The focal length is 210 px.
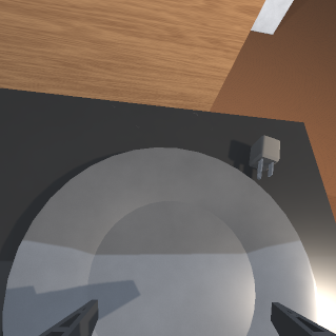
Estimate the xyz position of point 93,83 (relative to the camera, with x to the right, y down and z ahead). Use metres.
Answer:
(-0.209, -0.217, 0.617)

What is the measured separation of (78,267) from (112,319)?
0.051m

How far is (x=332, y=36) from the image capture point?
186.9 cm

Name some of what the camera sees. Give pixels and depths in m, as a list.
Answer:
- plate [166,283]: 0.172 m
- plug [264,155]: 0.240 m

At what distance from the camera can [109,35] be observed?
518 millimetres

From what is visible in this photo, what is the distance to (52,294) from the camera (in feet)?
0.474

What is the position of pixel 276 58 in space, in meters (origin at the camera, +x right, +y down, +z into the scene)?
(0.709, -0.687, 1.572)

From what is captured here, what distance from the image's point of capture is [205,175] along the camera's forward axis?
0.747ft

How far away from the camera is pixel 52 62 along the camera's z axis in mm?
561

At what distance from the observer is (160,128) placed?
0.262 m

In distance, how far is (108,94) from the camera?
649mm

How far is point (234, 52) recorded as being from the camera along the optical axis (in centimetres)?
57.0
